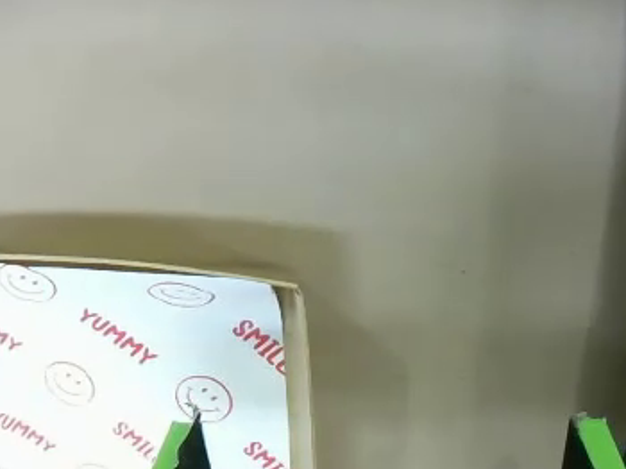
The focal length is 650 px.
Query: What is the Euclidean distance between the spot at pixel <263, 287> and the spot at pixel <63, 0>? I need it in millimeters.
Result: I'd say 96 mm.
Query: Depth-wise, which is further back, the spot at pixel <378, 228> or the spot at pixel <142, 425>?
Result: That's the spot at pixel <142, 425>.
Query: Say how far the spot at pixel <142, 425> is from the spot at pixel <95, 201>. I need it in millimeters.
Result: Looks like 75 mm.
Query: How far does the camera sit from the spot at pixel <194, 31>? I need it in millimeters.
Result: I'd say 160 mm.
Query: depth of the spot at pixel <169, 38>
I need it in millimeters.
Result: Looks like 161 mm.
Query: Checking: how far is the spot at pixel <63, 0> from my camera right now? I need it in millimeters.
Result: The depth is 162 mm.
